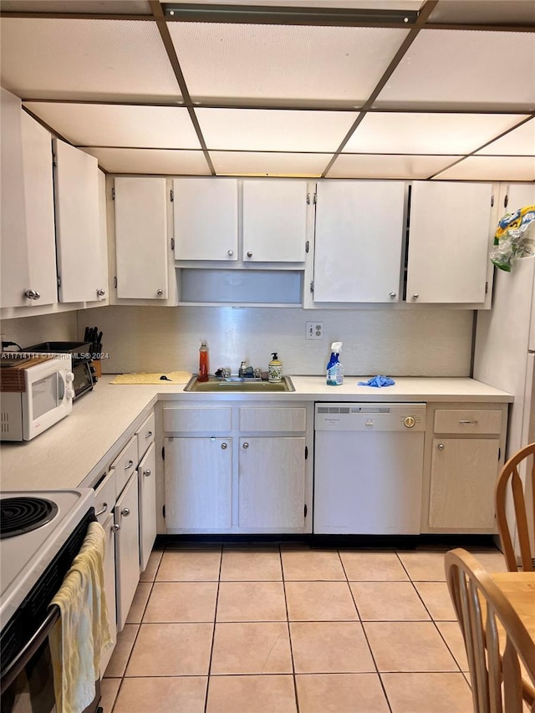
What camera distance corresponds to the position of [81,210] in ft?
7.28

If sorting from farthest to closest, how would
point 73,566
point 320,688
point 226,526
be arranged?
point 226,526 > point 320,688 > point 73,566

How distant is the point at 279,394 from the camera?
263 centimetres

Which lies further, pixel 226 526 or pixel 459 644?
pixel 226 526

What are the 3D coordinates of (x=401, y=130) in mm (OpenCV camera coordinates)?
(579, -975, 2012)

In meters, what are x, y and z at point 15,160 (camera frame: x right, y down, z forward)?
(-0.86, -0.67, 1.59)

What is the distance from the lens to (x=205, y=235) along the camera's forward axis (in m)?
2.75

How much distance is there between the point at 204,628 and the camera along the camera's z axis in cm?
210

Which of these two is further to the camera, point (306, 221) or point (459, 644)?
point (306, 221)

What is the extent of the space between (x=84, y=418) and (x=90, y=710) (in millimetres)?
1075

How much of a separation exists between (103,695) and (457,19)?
2.49m

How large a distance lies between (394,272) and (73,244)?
5.85 ft

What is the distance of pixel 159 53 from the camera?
142cm

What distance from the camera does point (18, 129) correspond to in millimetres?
1631

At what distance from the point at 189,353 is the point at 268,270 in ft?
2.55

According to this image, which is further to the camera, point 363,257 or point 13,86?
point 363,257

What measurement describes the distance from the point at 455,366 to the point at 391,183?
50.9 inches

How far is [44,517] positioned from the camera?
1.22 m

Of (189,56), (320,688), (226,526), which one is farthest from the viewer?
(226,526)

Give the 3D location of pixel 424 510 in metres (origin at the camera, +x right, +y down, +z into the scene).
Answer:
(0.92, 0.90, 2.73)

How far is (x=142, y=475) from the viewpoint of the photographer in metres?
2.24

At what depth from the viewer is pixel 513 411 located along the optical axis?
2615 mm

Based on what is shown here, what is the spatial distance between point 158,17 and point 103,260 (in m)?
1.57
